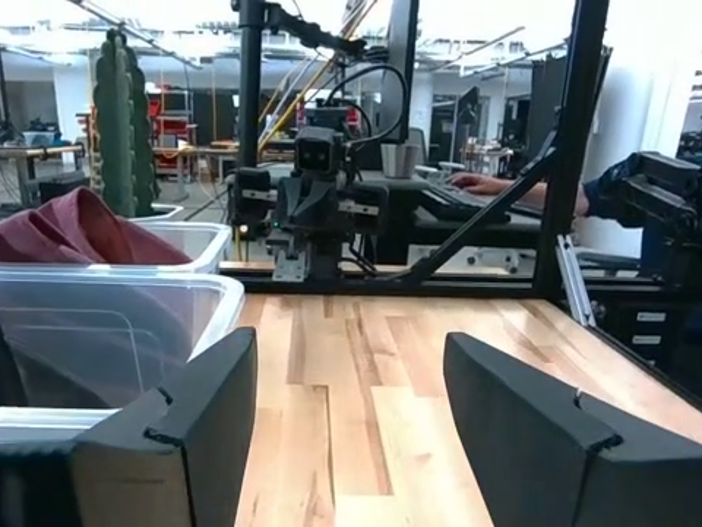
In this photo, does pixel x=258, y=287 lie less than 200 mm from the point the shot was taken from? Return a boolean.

false

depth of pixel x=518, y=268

692 mm

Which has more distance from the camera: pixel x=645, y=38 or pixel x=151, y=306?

pixel x=645, y=38

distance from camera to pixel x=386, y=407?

378 mm

